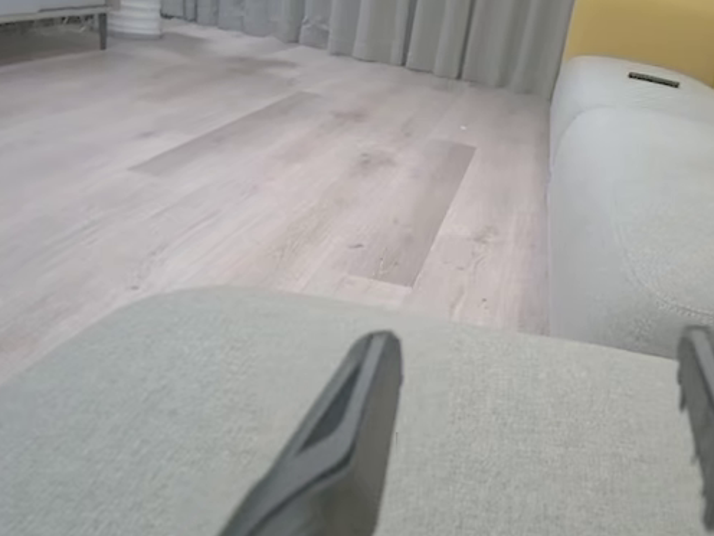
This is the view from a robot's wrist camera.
> Work out which of the spot at pixel (x=297, y=118) and the spot at pixel (x=372, y=288) is closer to the camera.
(A) the spot at pixel (x=372, y=288) (B) the spot at pixel (x=297, y=118)
(A) the spot at pixel (x=372, y=288)
> What is the true 3D distance from the spot at pixel (x=297, y=118) to the spot at pixel (x=660, y=113)?
(A) 15.1 ft (B) 28.3 ft (C) 4.3 ft (D) 8.1 ft
(C) 4.3 ft
> the spot at pixel (x=179, y=176) further from lens than the spot at pixel (x=425, y=150)
(A) No (B) Yes
(A) No
> Estimate the camera's range to the spot at pixel (x=15, y=82).
(A) 1.4 ft (B) 7.9 ft (C) 2.5 ft (D) 4.5 ft
(B) 7.9 ft
> which of the spot at pixel (x=660, y=113) and the spot at pixel (x=120, y=173) does the camera see from farther away
(A) the spot at pixel (x=120, y=173) (B) the spot at pixel (x=660, y=113)
(A) the spot at pixel (x=120, y=173)
